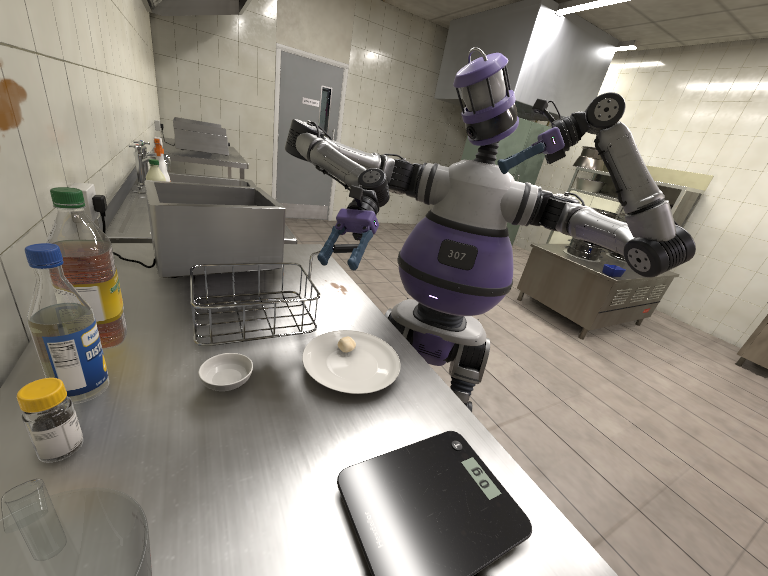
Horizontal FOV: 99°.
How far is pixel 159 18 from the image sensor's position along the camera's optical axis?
3.221m

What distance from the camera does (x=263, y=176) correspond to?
4308 millimetres

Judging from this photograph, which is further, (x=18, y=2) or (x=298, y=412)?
(x=18, y=2)

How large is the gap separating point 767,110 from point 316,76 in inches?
186.36

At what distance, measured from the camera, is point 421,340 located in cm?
130.3

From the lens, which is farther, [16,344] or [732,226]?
[732,226]

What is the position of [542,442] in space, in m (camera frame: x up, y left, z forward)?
(-0.837, -0.859, 1.763)

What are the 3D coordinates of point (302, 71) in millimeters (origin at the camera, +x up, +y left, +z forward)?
(2650, 998, 3982)

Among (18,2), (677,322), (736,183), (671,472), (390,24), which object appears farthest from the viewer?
(390,24)

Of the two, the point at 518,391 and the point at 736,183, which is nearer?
the point at 518,391

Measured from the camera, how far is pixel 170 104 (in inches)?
139.78

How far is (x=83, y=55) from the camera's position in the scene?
3.312 ft

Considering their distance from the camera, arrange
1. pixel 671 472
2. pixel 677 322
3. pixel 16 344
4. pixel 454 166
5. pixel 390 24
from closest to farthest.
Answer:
pixel 16 344
pixel 454 166
pixel 671 472
pixel 677 322
pixel 390 24

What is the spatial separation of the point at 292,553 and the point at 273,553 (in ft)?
0.068

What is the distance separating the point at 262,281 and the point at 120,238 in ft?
1.686

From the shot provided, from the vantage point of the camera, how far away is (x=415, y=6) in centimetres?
400.1

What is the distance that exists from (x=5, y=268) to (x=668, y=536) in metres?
2.328

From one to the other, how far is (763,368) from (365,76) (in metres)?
5.382

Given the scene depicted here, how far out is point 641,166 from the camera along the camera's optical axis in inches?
26.19

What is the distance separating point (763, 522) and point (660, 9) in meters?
4.014

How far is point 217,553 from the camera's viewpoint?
35.3cm

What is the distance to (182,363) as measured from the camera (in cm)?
59.4

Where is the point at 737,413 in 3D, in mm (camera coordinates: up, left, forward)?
(-899, -2532, 2330)
